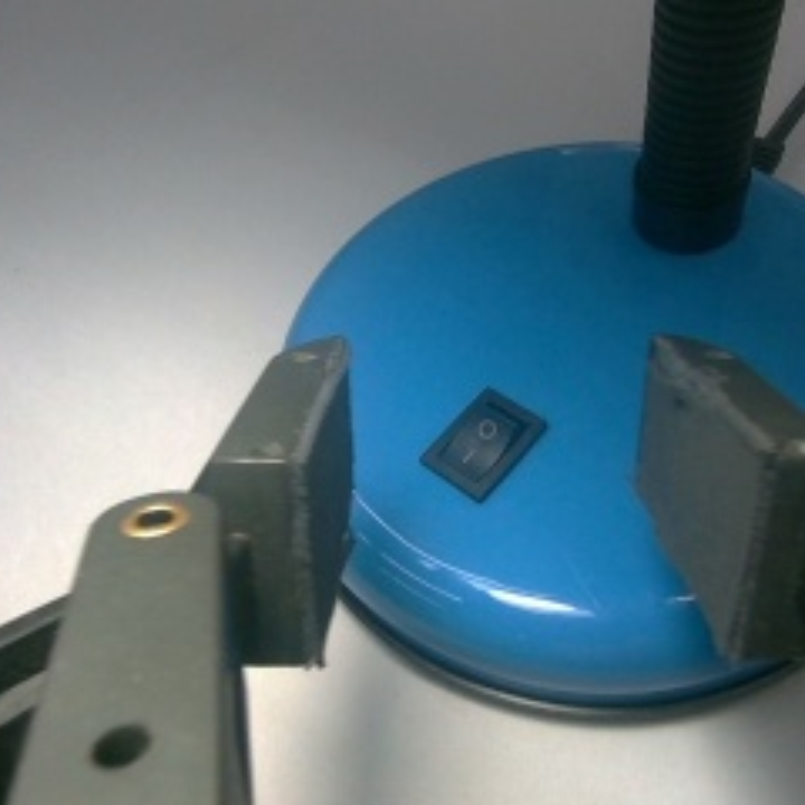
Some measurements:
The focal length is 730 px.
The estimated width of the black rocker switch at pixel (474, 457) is 1.9 cm.
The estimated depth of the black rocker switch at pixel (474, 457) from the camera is 13.8 cm.
